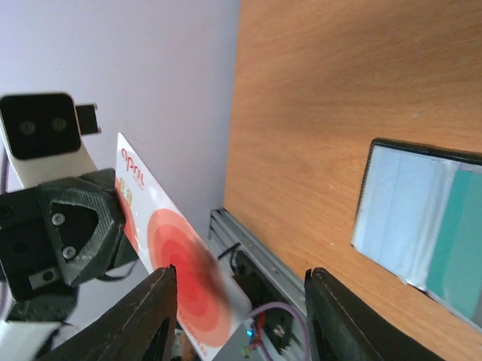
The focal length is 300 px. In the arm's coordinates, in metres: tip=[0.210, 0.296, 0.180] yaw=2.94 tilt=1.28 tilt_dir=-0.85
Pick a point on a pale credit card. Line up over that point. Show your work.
Pale credit card: at (213, 304)
Spot straight below the gripper: (240, 283)
Error right in the picture ≈ -0.005 m
Error up in the picture ≈ -0.007 m
Picture right, in the arm's axes = (cos(yaw), sin(yaw)) = (cos(2.94), sin(2.94)) = (-0.980, 0.200)
Picture up, in the arm's axes = (-sin(yaw), cos(yaw)) = (-0.200, -0.980)
Move = error right × picture right + error up × picture up = -0.005 × (-0.980, 0.200) + (-0.007) × (-0.200, -0.980) = (0.006, 0.006) m
Goal = tip + move = (0.210, 0.296) + (0.006, 0.006) = (0.216, 0.302) m
Length of the move = √(0.006² + 0.006²) = 0.008 m
Already lined up (within 0.02 m)? 0.008 < 0.02, so yes
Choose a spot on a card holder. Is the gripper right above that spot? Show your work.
Card holder: at (419, 213)
Spot straight below the gripper: (240, 283)
Error right in the picture ≈ -0.061 m, after correcting for the viewing angle (in raw pixels, the point is right of the landing spot)
Error up in the picture ≈ 0.027 m
Picture right, in the arm's axes = (cos(yaw), sin(yaw)) = (cos(2.94), sin(2.94)) = (-0.980, 0.200)
Picture up, in the arm's axes = (-sin(yaw), cos(yaw)) = (-0.200, -0.980)
Move = error right × picture right + error up × picture up = -0.061 × (-0.980, 0.200) + 0.027 × (-0.200, -0.980) = (0.054, -0.039) m
Goal = tip + move = (0.210, 0.296) + (0.054, -0.039) = (0.264, 0.257) m
Length of the move = √(0.054² + (-0.039)²) = 0.067 m
Lined up (within 0.02 m)? 0.067 ≥ 0.02, so no
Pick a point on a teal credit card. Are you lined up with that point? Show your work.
Teal credit card: at (454, 280)
Spot straight below the gripper: (240, 283)
Error right in the picture ≈ -0.042 m, after correcting for the viewing angle (in raw pixels, the point is right of the landing spot)
Error up in the picture ≈ -0.015 m
Picture right, in the arm's axes = (cos(yaw), sin(yaw)) = (cos(2.94), sin(2.94)) = (-0.980, 0.200)
Picture up, in the arm's axes = (-sin(yaw), cos(yaw)) = (-0.200, -0.980)
Move = error right × picture right + error up × picture up = -0.042 × (-0.980, 0.200) + (-0.015) × (-0.200, -0.980) = (0.044, 0.006) m
Goal = tip + move = (0.210, 0.296) + (0.044, 0.006) = (0.254, 0.302) m
Length of the move = √(0.044² + 0.006²) = 0.044 m
Lined up (within 0.02 m)? 0.044 ≥ 0.02, so no
